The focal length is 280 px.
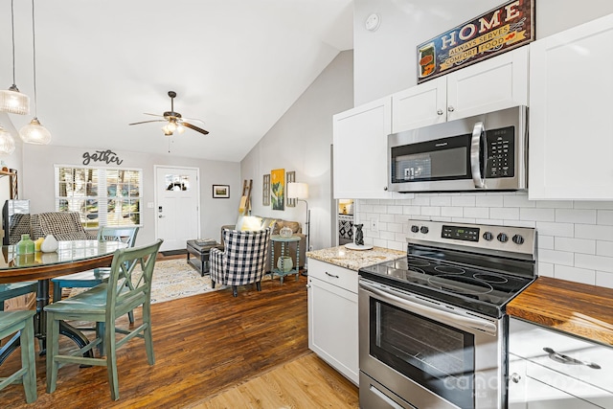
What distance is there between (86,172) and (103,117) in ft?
5.35

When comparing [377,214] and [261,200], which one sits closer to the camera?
[377,214]

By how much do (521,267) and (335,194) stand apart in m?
1.34

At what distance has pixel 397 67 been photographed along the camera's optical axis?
2264 millimetres

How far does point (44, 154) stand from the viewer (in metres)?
5.32

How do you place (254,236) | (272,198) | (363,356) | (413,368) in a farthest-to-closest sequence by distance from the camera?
1. (272,198)
2. (254,236)
3. (363,356)
4. (413,368)

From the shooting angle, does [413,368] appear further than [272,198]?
No

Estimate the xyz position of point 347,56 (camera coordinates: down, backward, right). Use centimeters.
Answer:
(-229, -425, 63)

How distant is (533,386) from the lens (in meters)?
1.05

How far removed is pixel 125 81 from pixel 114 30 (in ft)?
3.19

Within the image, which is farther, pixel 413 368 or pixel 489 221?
pixel 489 221

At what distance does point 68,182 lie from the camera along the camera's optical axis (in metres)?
5.60

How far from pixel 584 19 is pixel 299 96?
14.3 ft

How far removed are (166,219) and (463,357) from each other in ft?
22.3

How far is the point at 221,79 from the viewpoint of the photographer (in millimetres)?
4387

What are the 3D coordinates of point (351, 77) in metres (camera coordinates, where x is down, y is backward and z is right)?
(-1.94, -4.20, 0.69)

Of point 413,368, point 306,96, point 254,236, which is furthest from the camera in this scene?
point 306,96

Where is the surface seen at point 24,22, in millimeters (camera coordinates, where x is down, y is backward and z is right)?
(-2043, -3092, -3167)

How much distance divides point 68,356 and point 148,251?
84 centimetres

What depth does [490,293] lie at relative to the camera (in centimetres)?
124

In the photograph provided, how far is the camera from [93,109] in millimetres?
4633

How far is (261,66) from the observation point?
4281 millimetres

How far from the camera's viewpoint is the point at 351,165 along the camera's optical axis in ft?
7.23
